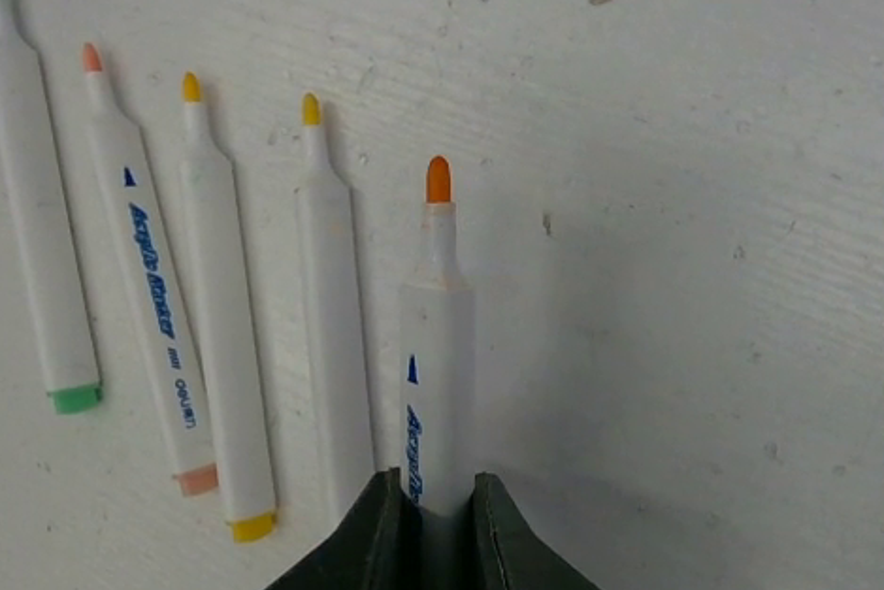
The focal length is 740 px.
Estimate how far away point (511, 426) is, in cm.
16.6
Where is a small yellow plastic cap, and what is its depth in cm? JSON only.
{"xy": [247, 530], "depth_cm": 18.2}
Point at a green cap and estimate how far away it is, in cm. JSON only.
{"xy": [80, 398], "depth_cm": 19.1}
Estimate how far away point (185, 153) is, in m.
0.17
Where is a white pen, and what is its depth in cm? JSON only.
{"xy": [121, 166], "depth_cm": 17.4}
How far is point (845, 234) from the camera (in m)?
0.14
